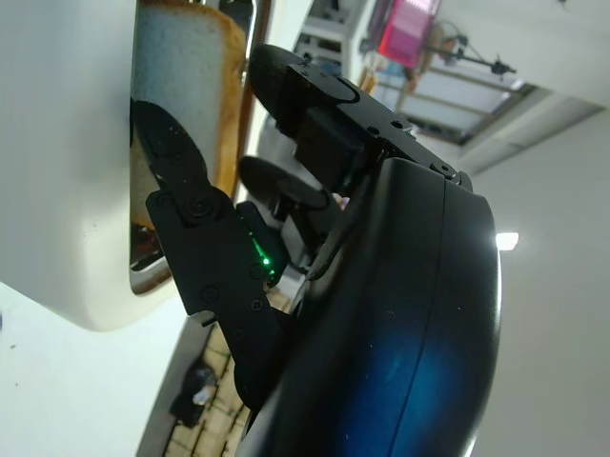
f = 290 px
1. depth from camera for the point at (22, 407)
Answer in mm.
~288 mm.
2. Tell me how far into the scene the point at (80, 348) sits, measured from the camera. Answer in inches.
~13.4 in.
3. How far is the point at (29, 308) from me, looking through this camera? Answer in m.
~0.255 m.
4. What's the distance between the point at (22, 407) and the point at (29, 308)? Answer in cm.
~12.8 cm.
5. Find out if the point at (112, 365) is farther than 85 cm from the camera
No.
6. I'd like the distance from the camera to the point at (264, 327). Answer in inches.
~2.7 in.
